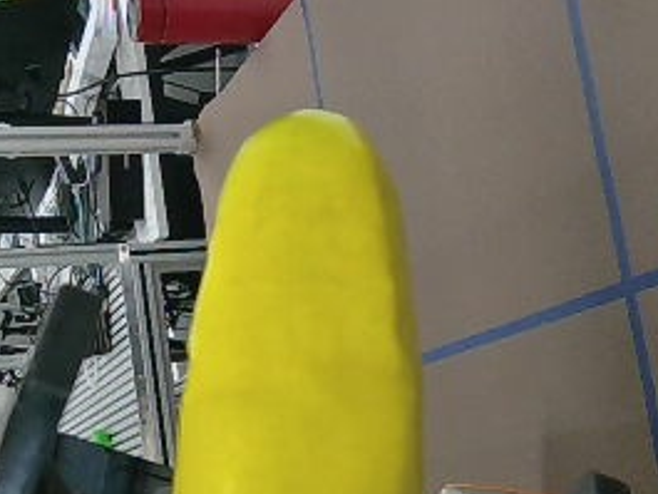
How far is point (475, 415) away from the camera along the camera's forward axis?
3.032 feet

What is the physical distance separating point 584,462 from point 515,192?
20.2 centimetres

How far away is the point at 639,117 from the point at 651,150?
24 millimetres

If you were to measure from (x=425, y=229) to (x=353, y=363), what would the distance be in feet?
2.652

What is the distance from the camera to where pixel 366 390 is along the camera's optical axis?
18.0 centimetres

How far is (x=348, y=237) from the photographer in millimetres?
189

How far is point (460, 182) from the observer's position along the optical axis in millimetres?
928

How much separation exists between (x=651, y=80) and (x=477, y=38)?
0.201 m

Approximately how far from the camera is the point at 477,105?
899 millimetres

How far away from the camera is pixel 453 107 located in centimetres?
93.4

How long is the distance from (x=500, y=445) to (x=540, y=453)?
0.050 meters

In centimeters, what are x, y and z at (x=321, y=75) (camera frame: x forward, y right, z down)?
(116.1, -0.9, -17.1)

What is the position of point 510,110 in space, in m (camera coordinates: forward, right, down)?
(0.861, 0.131, -0.099)

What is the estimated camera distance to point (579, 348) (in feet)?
2.622

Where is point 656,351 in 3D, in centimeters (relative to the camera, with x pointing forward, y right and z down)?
(72.9, 20.2, 6.5)

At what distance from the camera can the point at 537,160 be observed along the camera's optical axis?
831 mm

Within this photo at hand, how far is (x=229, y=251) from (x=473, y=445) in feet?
2.515

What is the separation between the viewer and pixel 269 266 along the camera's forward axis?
18.8 centimetres
